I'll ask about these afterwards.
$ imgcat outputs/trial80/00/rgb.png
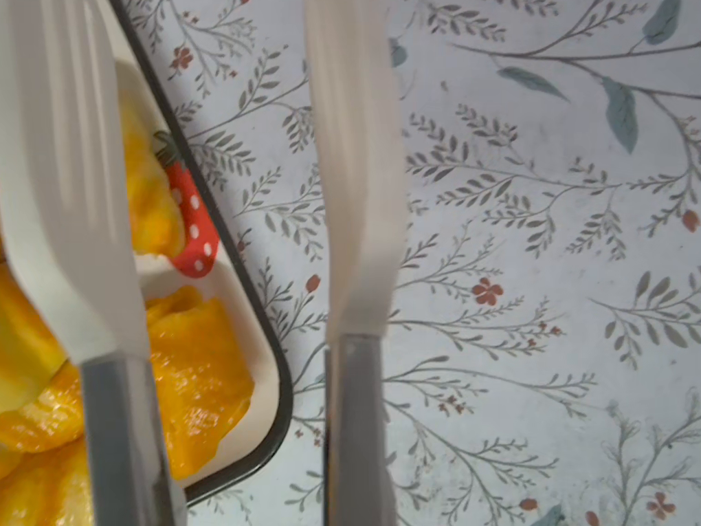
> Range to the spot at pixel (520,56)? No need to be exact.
28 centimeters
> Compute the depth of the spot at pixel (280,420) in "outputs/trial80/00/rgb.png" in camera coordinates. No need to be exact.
23 centimeters
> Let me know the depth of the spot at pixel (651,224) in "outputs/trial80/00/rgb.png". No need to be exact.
28 centimeters
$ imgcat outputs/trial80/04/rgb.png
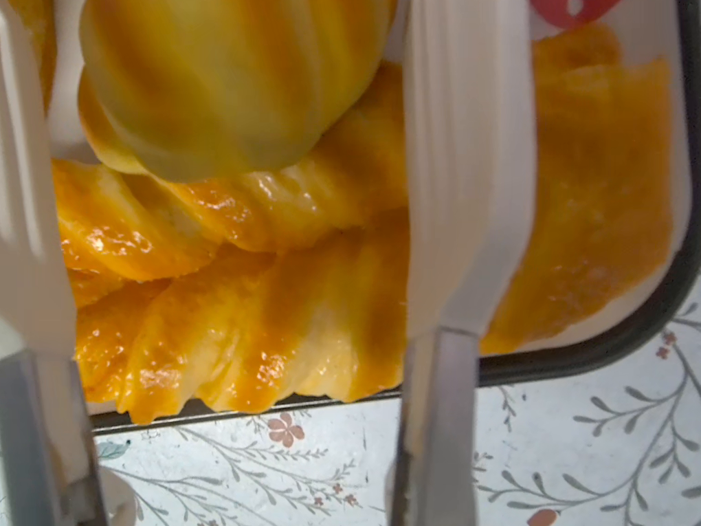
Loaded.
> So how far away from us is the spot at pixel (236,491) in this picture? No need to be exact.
19 centimeters
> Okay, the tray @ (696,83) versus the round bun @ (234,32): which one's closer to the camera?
the round bun
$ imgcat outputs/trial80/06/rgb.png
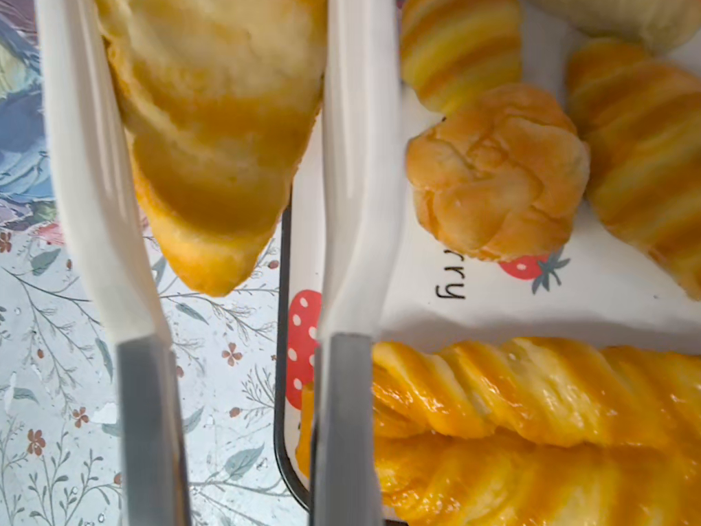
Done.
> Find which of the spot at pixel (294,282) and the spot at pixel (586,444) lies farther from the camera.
the spot at pixel (294,282)
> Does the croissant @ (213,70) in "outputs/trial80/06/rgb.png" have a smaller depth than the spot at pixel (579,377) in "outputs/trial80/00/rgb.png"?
yes
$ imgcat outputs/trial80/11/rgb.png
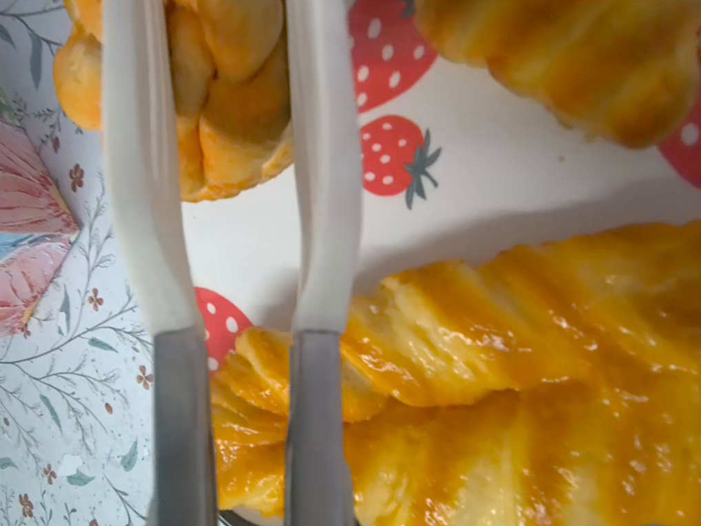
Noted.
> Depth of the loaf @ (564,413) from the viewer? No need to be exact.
16 centimeters
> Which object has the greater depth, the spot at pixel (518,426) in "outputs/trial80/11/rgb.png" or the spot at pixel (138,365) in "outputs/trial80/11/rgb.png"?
the spot at pixel (138,365) in "outputs/trial80/11/rgb.png"
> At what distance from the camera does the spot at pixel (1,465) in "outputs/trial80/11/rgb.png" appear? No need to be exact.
33 centimeters
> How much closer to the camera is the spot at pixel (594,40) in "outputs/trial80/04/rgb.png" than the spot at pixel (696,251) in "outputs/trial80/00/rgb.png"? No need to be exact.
15 centimeters
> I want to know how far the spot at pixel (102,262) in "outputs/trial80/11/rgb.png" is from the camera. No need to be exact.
28 centimeters
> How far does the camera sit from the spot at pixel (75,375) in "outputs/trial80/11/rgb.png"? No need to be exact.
29 centimeters
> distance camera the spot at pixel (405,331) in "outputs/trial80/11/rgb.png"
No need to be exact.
18 centimeters
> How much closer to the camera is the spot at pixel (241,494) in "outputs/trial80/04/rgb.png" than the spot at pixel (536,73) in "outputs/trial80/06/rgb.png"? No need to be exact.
12 centimeters
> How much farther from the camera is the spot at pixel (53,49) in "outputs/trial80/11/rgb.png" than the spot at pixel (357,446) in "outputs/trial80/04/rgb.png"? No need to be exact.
10 centimeters
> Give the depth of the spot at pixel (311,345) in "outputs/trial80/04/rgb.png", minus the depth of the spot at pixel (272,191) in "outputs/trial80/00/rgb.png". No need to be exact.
-12 centimeters
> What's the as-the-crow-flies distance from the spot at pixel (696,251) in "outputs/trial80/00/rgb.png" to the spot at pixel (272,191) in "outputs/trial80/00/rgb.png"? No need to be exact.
22 centimeters
